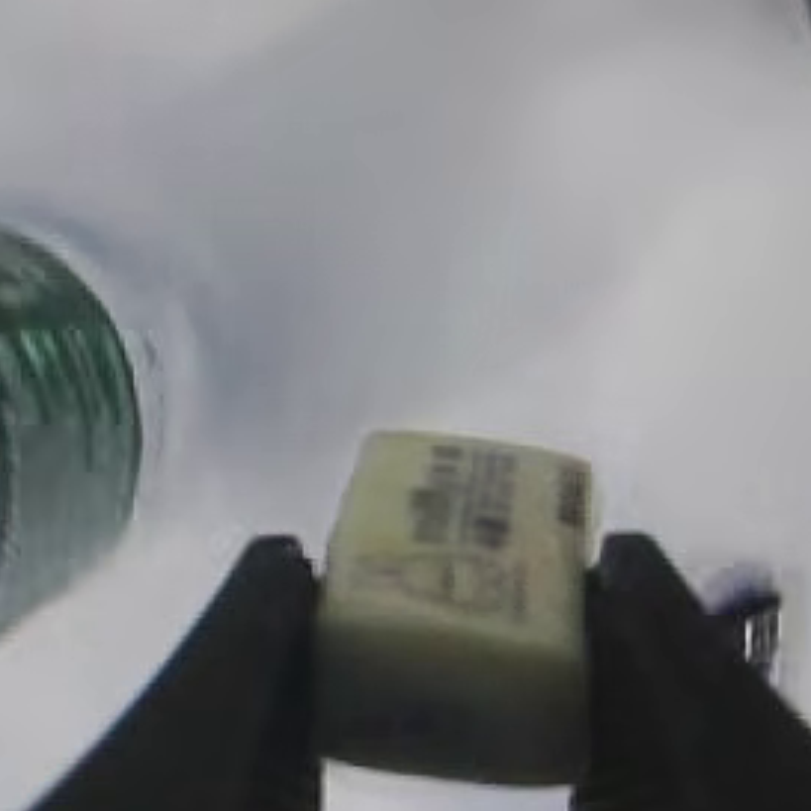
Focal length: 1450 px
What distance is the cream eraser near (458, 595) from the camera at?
107 mm.

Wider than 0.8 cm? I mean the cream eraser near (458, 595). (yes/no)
Yes.

